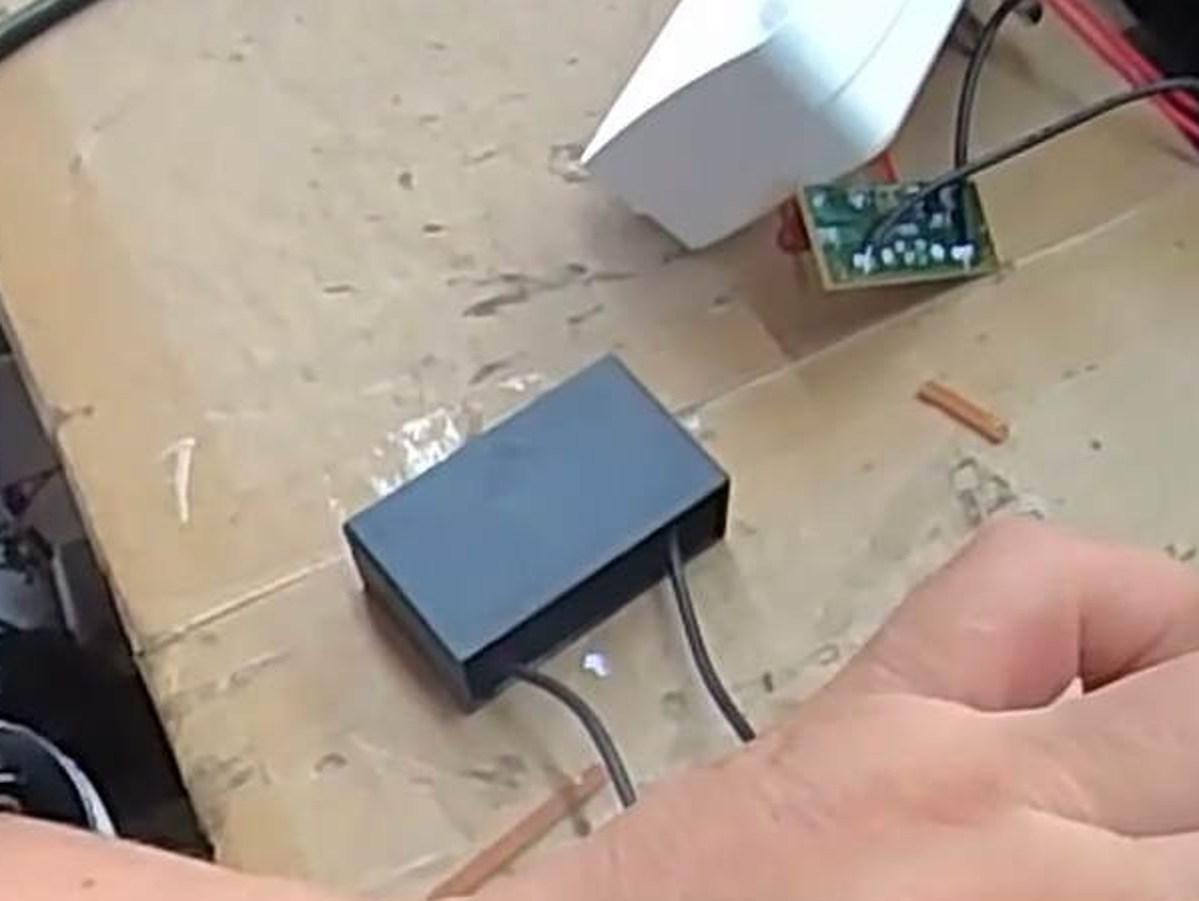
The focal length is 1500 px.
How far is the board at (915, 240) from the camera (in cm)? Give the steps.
Edge pixels: (807, 240), (989, 225)
Real size ≈ 2.9 cm
Size in the image = √((989 - 807)² + (240 - 225)²) = 183 px
Distance = focal length · real size / size in the image = 1500 · 2.9 / 183 = 23.8 cm
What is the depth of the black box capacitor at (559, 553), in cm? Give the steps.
Edge pixels: (395, 626), (685, 428)
Real size ≈ 5.1 cm
Size in the image = √((685 - 395)² + (626 - 428)²) = 351 px
Distance = focal length · real size / size in the image = 1500 · 5.1 / 351 = 21.8 cm
